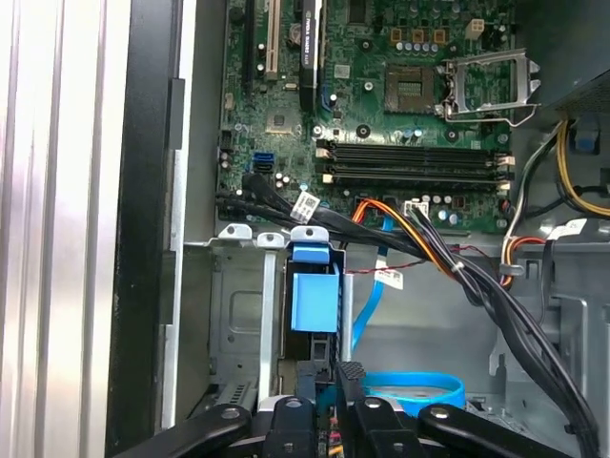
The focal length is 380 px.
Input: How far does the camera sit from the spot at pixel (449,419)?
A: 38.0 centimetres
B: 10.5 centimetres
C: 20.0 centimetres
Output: B
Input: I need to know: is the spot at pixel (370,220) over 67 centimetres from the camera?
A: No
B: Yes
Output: A
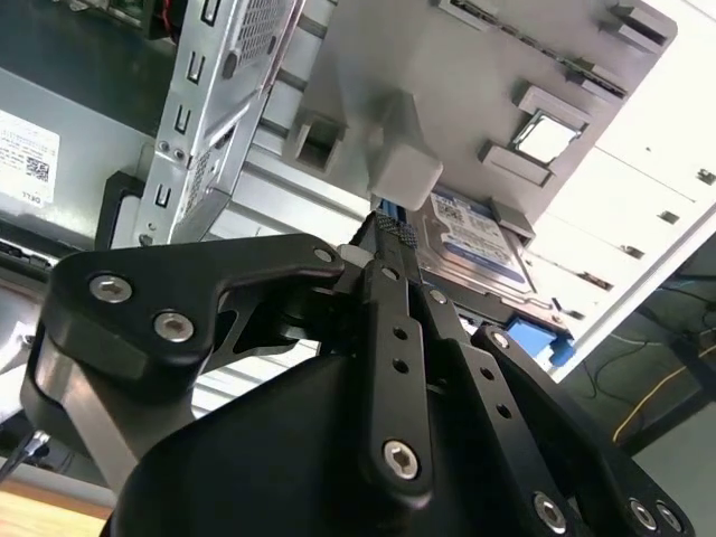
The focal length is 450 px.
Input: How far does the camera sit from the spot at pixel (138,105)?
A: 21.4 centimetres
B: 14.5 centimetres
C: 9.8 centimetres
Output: A
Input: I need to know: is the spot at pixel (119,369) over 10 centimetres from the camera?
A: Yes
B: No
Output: B
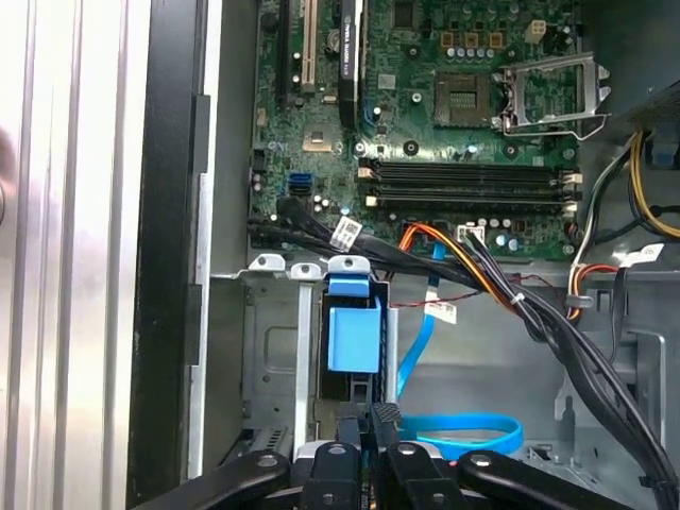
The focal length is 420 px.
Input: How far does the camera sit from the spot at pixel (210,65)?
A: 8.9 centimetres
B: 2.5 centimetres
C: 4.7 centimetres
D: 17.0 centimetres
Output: D
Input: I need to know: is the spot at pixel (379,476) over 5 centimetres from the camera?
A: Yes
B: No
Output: A
